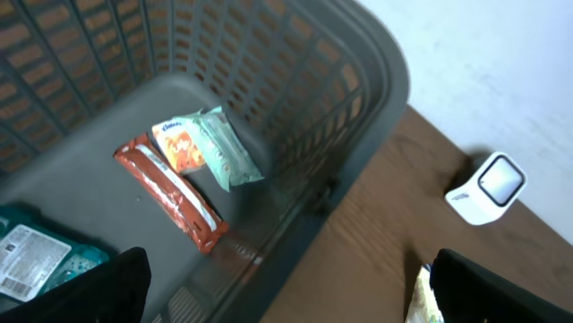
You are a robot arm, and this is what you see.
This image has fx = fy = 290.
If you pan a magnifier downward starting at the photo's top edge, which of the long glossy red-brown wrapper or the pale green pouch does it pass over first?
the pale green pouch
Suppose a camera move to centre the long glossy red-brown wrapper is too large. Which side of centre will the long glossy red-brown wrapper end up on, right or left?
right
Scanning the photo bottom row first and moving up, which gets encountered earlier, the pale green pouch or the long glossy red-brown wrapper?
the long glossy red-brown wrapper
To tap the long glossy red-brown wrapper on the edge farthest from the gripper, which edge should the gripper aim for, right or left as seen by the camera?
left
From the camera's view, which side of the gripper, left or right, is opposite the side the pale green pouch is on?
right
